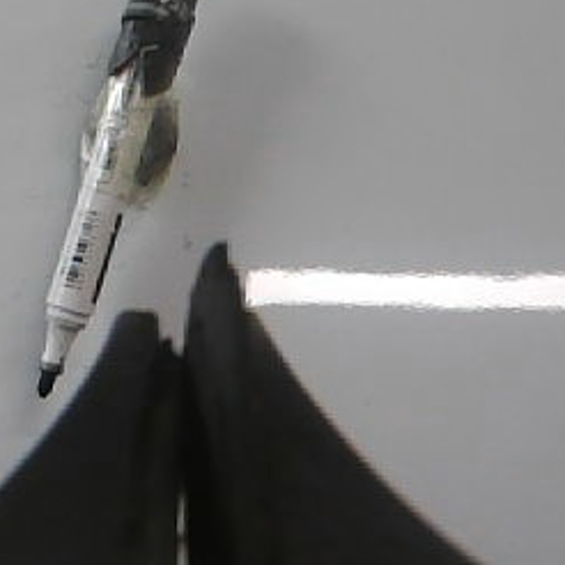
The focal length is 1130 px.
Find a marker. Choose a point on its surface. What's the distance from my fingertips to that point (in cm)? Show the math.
Where the fingertips would meet: at (188, 461), depth ≈ 11.6 cm
Marker: at (109, 184), depth ≈ 34.0 cm
Forward = object depth - fingertip depth = 34.0 - 11.6 = 22.4 cm
Right of the fingertips ≈ -2.5 cm
Down from the fingertips ≈ -1.9 cm
Straight-line distance = √(forward² + right² + down²) = √(22.4² + (-2.5)² + (-1.9)²) = 22.6 cm
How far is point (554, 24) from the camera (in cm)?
37.5
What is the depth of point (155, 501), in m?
0.078
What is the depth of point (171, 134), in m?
0.360
